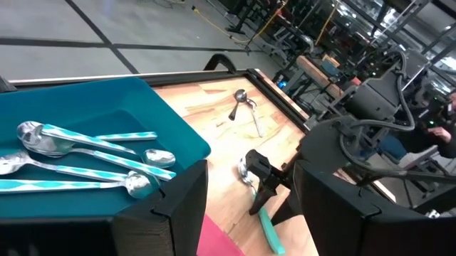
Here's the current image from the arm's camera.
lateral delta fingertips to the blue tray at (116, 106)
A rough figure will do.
left by 21 cm
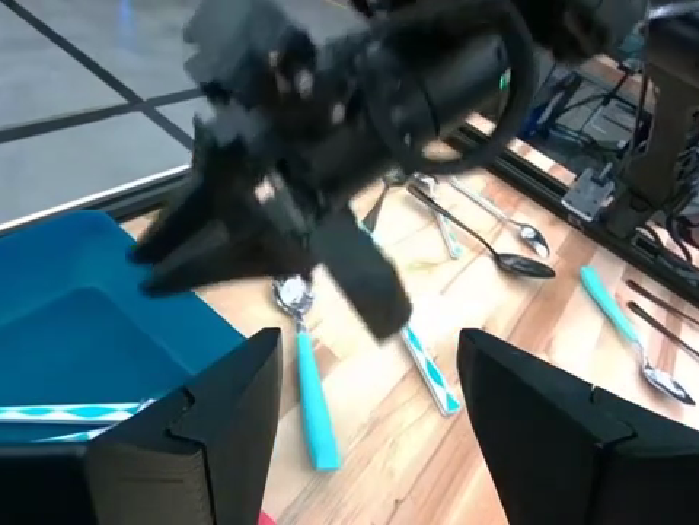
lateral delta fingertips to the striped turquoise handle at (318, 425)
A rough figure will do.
left by 2 cm
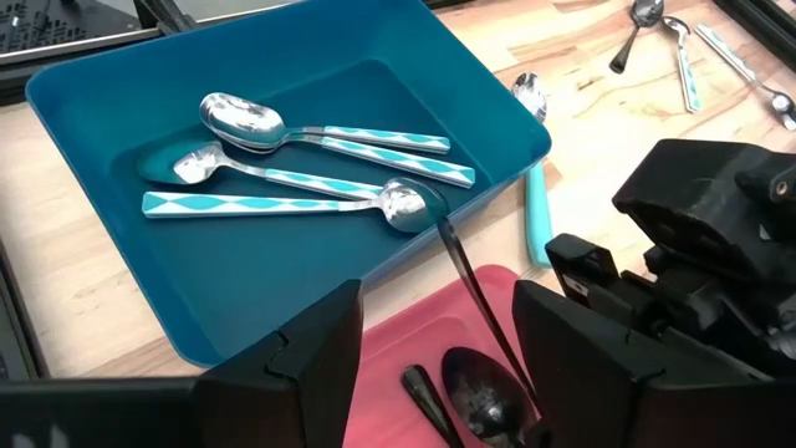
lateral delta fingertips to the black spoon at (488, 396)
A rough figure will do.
right by 4 cm
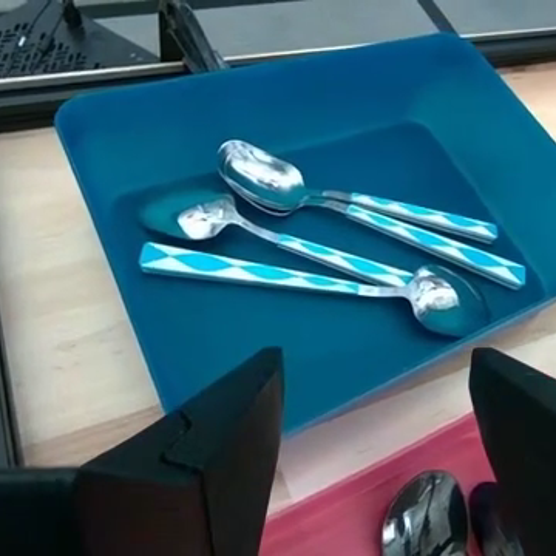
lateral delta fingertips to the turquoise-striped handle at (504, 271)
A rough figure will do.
right by 10 cm
